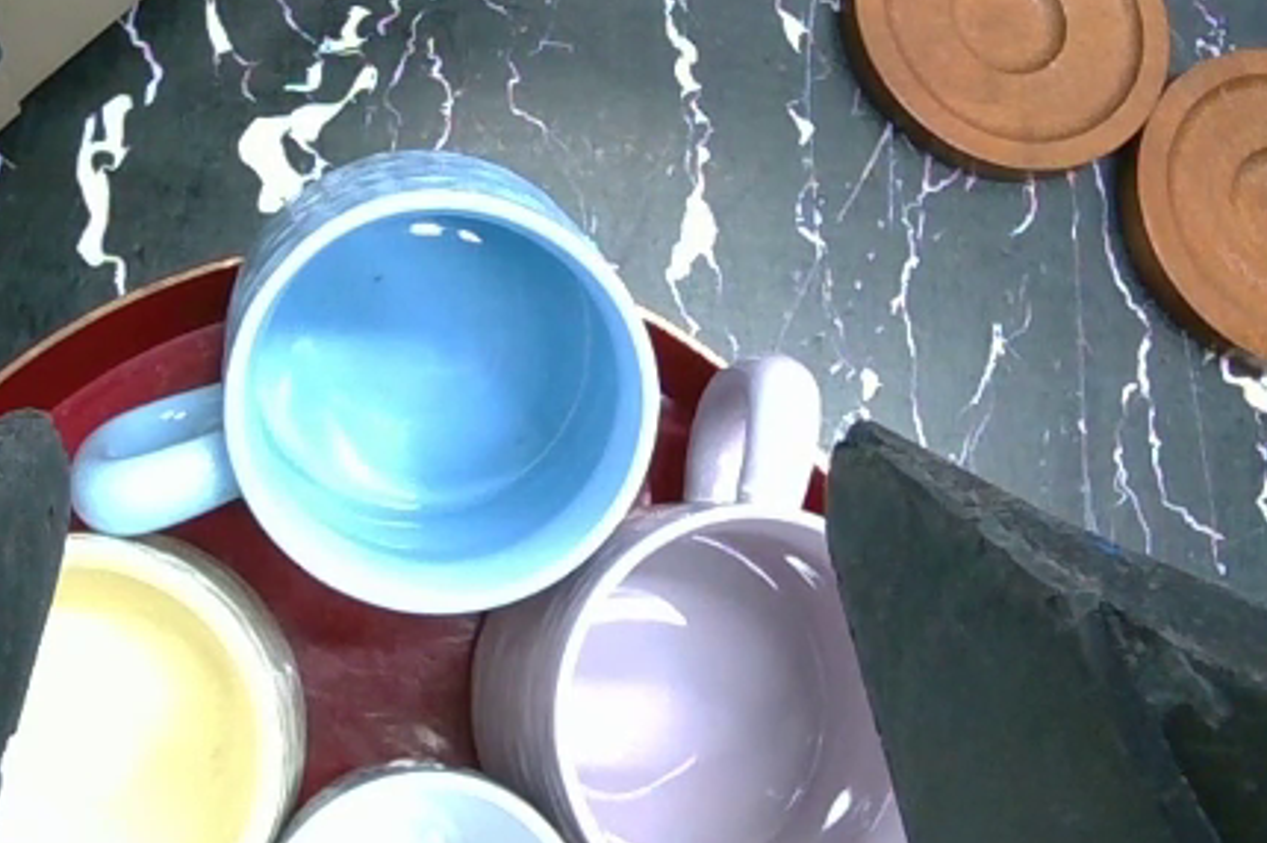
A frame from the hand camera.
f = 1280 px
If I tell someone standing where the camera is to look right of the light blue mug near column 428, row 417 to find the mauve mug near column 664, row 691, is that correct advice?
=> yes
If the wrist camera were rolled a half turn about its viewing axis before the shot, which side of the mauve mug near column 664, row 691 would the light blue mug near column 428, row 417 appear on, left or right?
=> right
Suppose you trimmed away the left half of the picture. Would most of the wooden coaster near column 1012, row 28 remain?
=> yes
